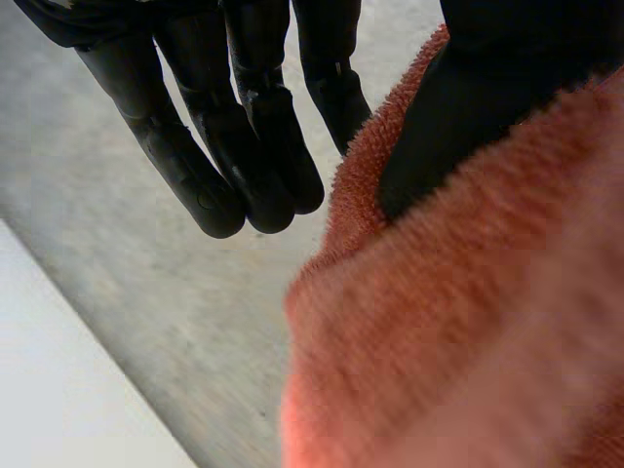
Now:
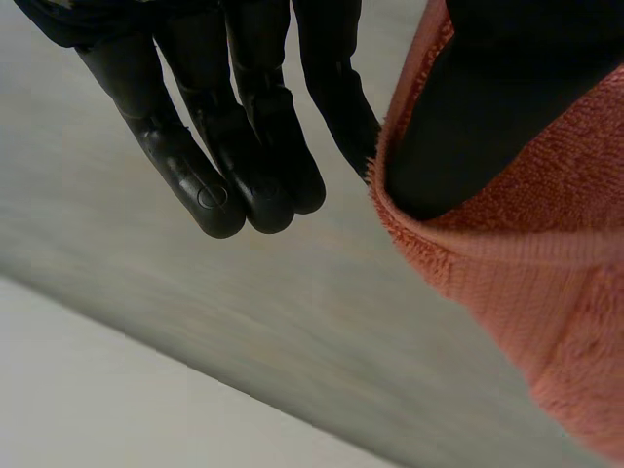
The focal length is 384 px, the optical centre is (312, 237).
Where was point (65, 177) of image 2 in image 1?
[141, 213]
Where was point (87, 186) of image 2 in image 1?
[156, 227]
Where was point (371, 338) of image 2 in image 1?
out of view
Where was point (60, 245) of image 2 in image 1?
[110, 271]
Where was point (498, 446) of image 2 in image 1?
out of view
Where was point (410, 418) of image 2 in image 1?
out of view
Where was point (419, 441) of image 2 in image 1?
out of view
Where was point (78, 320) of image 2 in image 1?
[92, 350]
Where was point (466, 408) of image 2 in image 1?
out of view
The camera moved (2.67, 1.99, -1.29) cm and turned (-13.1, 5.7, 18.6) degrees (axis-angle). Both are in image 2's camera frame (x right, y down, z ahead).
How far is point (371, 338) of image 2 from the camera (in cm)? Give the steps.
In image 1: out of view, so can't triangulate
Estimated depth ≈ 53.6 cm
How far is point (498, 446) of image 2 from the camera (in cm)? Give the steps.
In image 1: out of view, so can't triangulate
Estimated depth ≈ 51.6 cm
